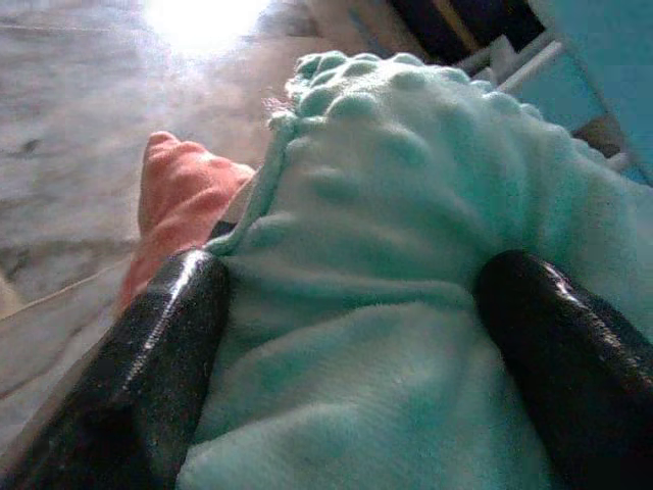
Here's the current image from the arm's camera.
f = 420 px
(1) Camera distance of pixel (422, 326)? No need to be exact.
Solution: Around 8 cm.
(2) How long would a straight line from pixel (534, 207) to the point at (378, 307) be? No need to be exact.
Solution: Estimated: 5 cm.
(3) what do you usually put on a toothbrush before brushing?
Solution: toothpaste
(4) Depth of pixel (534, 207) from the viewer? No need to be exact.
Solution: 10 cm, roughly.
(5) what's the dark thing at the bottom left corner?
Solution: It's a shiny black gripper finger.
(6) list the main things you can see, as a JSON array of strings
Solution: ["green fabric item", "pink fabric item", "black gripper fingers", "shiny stone-look floor", "light blue object"]
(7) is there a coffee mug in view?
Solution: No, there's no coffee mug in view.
